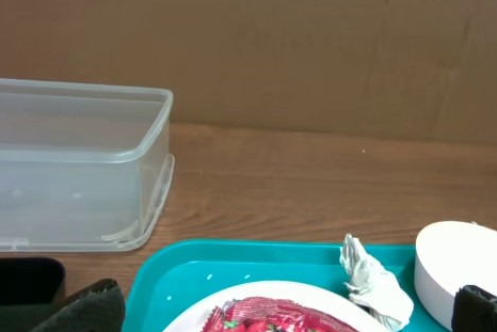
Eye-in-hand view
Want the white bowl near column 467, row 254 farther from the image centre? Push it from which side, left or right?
Left.
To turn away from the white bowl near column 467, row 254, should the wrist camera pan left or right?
Left.
